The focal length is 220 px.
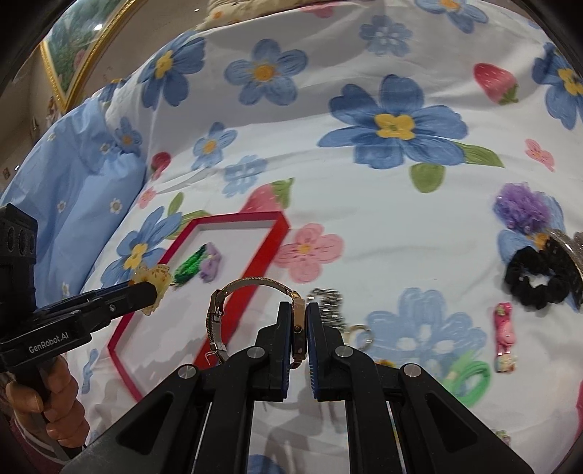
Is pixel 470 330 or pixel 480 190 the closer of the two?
pixel 470 330

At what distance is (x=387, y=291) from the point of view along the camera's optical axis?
189 mm

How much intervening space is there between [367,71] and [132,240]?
67.0cm

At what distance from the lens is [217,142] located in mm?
486

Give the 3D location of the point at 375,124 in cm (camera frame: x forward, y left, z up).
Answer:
(35.8, -15.1, 23.8)

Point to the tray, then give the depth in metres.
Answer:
(266,251), 0.255 metres

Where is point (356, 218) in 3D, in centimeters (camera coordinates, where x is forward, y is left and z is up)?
(25.6, -7.1, 3.8)

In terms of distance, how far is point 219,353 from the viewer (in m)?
0.118

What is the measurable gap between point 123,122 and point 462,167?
3.059 feet

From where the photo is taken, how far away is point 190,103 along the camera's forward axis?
1.431 ft

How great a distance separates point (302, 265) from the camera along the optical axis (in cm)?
24.6

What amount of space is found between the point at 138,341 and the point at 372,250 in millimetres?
348

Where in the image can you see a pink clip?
[504, 335]

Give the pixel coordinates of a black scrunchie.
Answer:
[535, 276]

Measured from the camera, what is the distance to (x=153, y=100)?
43.4cm

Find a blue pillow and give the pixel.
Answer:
(72, 182)

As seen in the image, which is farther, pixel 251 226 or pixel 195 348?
pixel 251 226

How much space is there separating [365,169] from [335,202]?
0.077 meters

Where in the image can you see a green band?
(469, 375)

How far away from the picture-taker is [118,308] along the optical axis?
11.6 centimetres

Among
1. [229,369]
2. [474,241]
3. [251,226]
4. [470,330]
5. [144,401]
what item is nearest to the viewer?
[144,401]

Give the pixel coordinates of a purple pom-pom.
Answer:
[520, 208]

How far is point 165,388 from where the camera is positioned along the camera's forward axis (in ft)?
0.179
